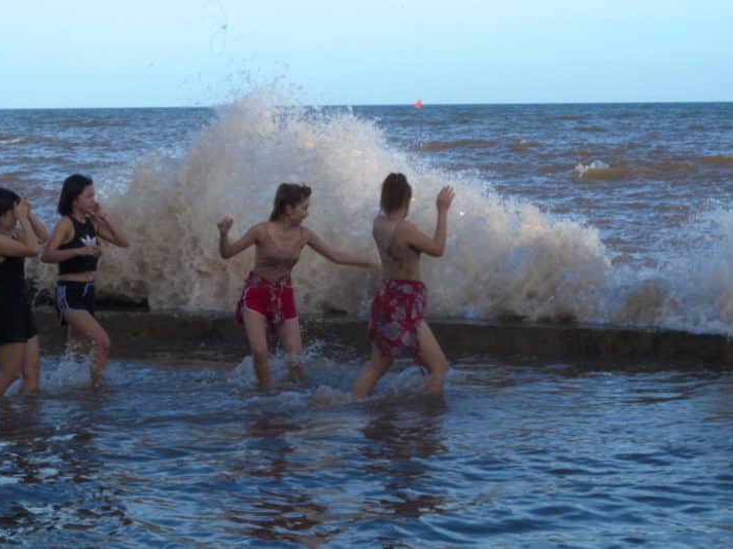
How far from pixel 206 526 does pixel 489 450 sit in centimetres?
244

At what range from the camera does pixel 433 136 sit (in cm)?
6927

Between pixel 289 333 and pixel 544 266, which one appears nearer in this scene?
pixel 289 333

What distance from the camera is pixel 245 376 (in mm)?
13842

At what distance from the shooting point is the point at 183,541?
25.3ft

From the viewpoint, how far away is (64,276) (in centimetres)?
1280

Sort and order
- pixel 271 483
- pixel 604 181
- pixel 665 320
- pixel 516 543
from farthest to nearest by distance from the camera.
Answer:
pixel 604 181 > pixel 665 320 > pixel 271 483 > pixel 516 543

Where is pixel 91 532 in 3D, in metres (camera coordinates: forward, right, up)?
(7.89, -1.11, -1.04)

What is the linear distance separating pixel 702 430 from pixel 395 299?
2.07 meters

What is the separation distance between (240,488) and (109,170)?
12.8 meters

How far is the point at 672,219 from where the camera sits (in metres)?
25.8

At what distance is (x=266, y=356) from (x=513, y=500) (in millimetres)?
4259

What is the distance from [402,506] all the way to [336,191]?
10179mm

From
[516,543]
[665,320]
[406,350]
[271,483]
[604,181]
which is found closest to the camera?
[516,543]

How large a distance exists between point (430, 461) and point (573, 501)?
1376 millimetres

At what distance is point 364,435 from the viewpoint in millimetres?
10728

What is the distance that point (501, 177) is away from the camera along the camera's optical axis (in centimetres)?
3753

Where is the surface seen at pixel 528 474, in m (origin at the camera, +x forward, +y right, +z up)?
(9.30, 0.77, -0.95)

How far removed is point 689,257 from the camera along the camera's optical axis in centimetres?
1606

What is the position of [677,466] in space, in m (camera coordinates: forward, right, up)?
(9.46, 1.50, -0.93)

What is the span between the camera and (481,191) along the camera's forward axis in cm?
1825

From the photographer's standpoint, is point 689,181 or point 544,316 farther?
point 689,181

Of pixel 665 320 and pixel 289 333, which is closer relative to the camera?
pixel 289 333
